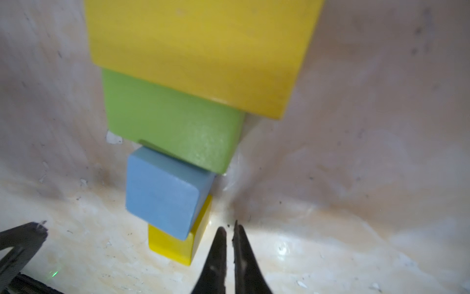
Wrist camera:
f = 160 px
required end effector move to reach the light blue cube at (163, 188) (mm): 26 to the left; 45 up; 14 back
camera depth of the small yellow cube at (173, 249) (mm): 82
the small yellow cube at (173, 249) lateral side vs the fingertips: left
